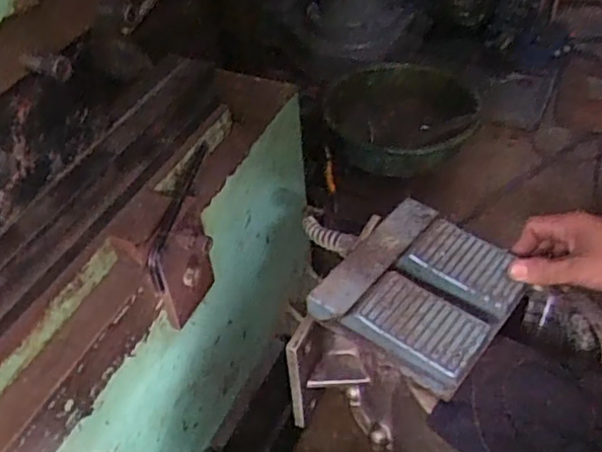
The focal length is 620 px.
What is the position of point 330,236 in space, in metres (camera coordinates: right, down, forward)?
(0.031, 0.011, 0.650)

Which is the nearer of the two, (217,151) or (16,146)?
(16,146)

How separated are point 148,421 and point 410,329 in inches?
13.33

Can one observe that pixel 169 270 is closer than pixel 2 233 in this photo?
No

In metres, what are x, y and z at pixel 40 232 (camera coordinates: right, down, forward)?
(-0.226, 0.006, 0.537)

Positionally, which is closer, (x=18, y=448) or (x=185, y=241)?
(x=18, y=448)

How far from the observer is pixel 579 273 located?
0.533 metres

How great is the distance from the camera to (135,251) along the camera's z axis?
61.7cm

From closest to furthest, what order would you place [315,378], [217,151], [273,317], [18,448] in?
[18,448] < [315,378] < [217,151] < [273,317]

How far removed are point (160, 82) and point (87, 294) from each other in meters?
0.233

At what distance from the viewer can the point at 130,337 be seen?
0.608 metres

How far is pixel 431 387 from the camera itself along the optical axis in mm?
527

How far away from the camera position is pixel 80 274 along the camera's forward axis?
22.56 inches

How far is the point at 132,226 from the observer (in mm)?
614

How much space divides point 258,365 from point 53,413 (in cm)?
39.3

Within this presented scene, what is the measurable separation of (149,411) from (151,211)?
23.3cm

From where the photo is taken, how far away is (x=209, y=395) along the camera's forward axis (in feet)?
2.687

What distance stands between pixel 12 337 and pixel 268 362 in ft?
1.437

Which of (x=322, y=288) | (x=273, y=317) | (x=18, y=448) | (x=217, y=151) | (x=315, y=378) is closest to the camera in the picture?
(x=18, y=448)

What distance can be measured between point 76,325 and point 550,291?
43.2 centimetres

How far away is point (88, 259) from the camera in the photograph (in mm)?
580

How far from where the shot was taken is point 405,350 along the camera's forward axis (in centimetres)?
52.8

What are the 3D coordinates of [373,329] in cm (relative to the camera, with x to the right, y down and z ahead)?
(6.3, 9.1, 54.1)
